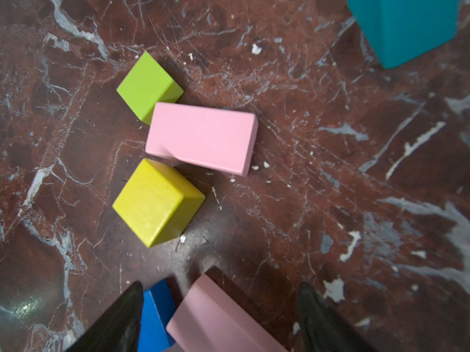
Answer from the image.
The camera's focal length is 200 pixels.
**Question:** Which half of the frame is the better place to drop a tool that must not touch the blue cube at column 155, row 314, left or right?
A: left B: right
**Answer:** B

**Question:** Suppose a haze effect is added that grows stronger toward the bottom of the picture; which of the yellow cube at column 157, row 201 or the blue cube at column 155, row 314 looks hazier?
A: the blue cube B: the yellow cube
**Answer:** A

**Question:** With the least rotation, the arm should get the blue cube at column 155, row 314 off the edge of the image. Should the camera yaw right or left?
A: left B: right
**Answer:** B

